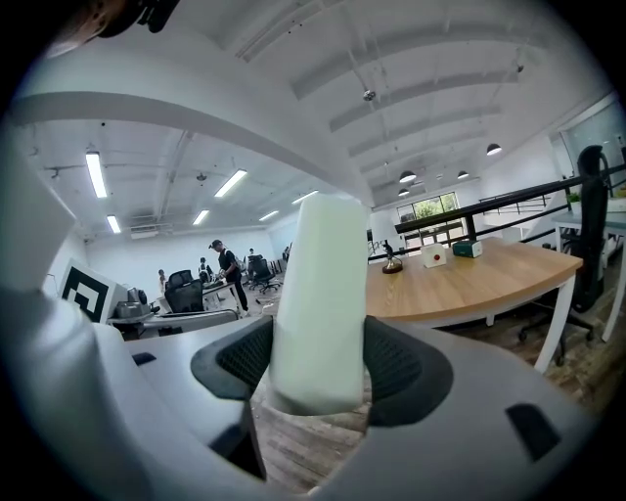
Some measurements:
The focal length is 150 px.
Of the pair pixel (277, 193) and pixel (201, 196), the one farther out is pixel (277, 193).
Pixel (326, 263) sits 0.1 m from the camera.
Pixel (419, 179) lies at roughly 5.0 m from the camera.
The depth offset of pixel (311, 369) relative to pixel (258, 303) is -3.4 m.
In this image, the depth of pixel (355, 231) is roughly 0.1 m.
